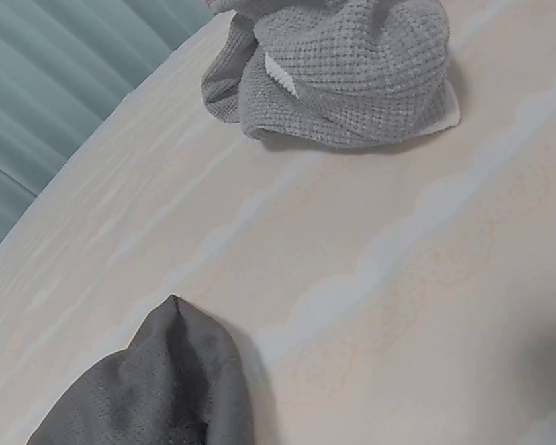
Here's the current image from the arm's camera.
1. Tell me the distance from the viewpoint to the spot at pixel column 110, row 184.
Somewhere near 14.8 in.
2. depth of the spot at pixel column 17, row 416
It's about 6.8 in away.
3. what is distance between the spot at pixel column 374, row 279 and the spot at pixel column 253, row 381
That's roughly 2.1 in.
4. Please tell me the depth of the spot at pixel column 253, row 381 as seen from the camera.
The depth is 4.2 in.
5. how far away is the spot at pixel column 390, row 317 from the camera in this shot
About 3.9 in.
